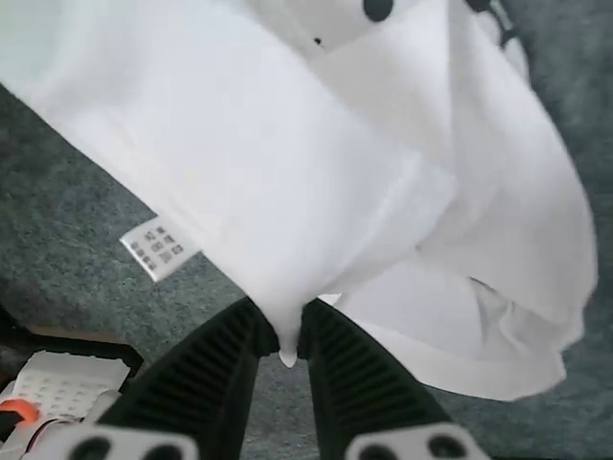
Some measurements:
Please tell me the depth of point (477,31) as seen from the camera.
About 5.3 inches.
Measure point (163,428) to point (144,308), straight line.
About 6.4 inches.
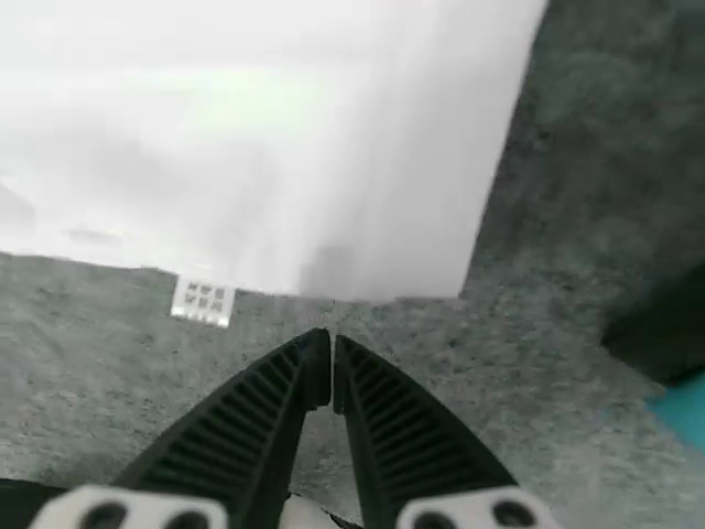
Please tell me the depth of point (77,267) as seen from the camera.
About 5.9 inches.
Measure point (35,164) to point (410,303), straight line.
About 4.1 inches.
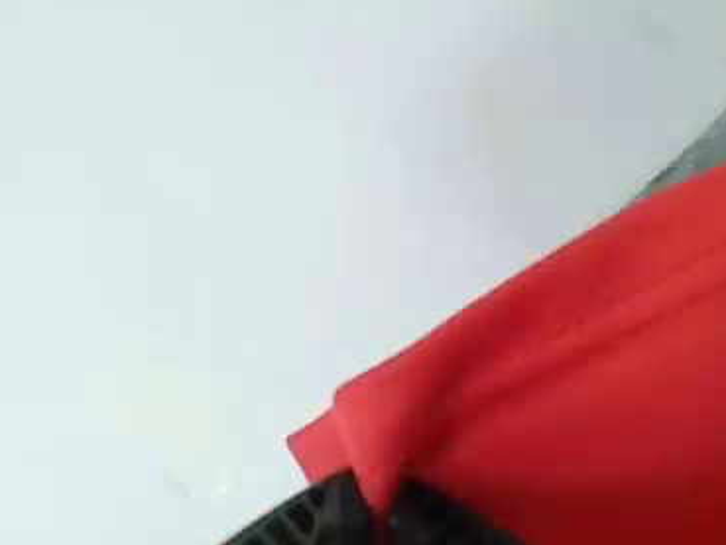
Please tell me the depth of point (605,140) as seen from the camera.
About 11.6 inches.
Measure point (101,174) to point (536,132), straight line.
About 5.3 inches.
